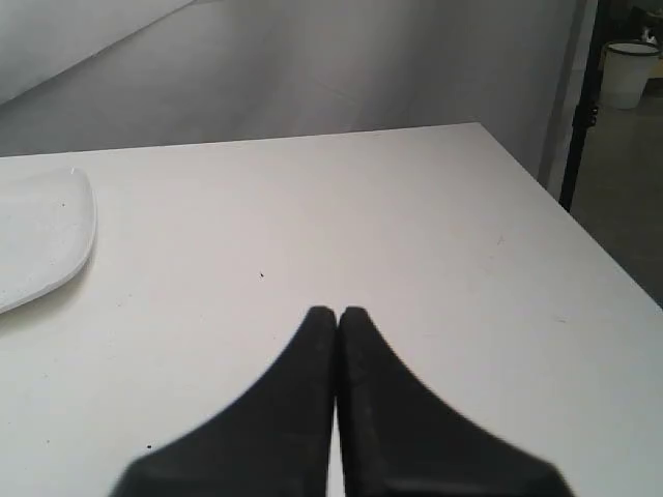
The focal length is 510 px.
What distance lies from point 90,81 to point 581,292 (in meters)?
0.778

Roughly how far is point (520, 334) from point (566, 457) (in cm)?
9.7

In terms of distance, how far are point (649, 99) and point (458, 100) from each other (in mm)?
2542

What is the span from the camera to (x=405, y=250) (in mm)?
467

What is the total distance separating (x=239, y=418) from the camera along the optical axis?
6.9cm

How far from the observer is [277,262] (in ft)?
1.492

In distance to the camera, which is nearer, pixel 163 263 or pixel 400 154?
pixel 163 263

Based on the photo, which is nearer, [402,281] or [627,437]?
[627,437]

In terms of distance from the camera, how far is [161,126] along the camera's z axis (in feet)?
2.926

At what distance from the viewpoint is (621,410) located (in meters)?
0.324

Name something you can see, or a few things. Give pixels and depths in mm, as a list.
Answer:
- white bin [628,71]: 2548 mm
- dark stand [584,93]: 905 mm

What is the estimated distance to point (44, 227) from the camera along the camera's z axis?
1.636 feet

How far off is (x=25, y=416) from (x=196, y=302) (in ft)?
0.443

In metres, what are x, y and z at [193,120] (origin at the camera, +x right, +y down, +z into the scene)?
(-0.239, -0.189, 0.895)

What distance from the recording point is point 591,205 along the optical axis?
6.485 ft

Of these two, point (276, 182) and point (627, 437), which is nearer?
point (627, 437)

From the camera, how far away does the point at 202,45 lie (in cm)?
82.9

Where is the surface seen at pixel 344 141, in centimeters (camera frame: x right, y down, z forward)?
(1.9, -11.5, 67.1)
